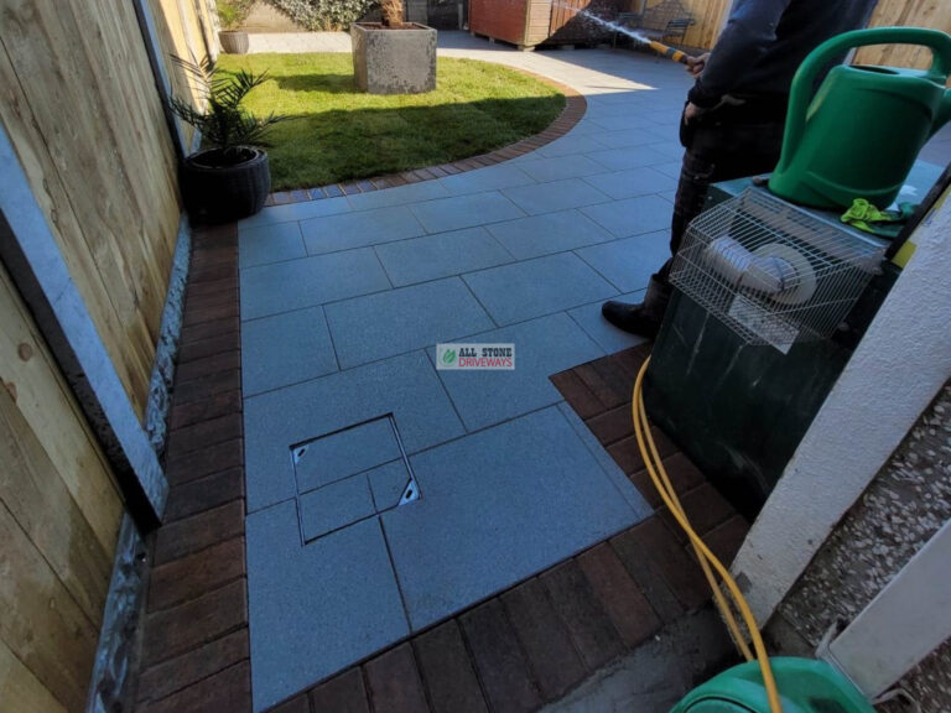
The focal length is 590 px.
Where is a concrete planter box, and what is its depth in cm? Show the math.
Pixel: (394, 58)
Endpoints: (353, 51), (435, 66)
Apparent span = √((435 - 353)² + (66 - 51)²) = 83 px
Real span ≈ 65.2 cm
Distance = focal length · real span / apparent span = 590 · 65.2 / 83 = 463.5 cm
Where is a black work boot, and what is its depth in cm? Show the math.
Pixel: (640, 312)
Endpoints: (612, 323), (669, 295)
Apparent span = √((669 - 612)² + (323 - 295)²) = 64 px
Real span ≈ 23.5 cm
Distance = focal length · real span / apparent span = 590 · 23.5 / 64 = 216.6 cm
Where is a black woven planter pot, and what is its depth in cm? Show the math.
Pixel: (224, 185)
Endpoints: (182, 192), (270, 177)
Apparent span = √((270 - 182)² + (192 - 177)²) = 89 px
Real span ≈ 41.7 cm
Distance = focal length · real span / apparent span = 590 · 41.7 / 89 = 276.4 cm
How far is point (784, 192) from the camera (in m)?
1.39
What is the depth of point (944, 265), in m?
0.98
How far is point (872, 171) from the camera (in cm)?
131.5
